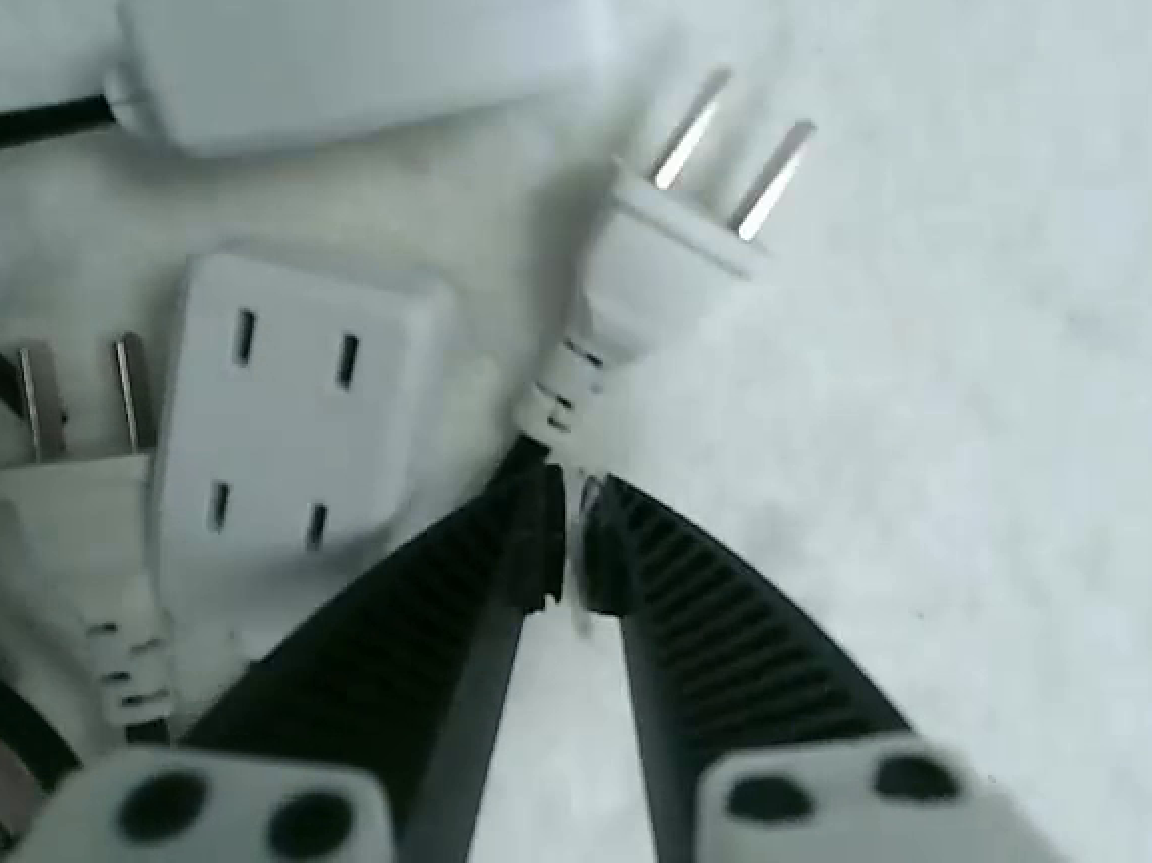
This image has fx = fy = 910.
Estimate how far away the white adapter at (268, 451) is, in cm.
11.1
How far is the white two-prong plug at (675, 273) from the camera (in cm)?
11.8
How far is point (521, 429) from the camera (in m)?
0.13
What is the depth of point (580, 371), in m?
0.12
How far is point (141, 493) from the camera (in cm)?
12.0
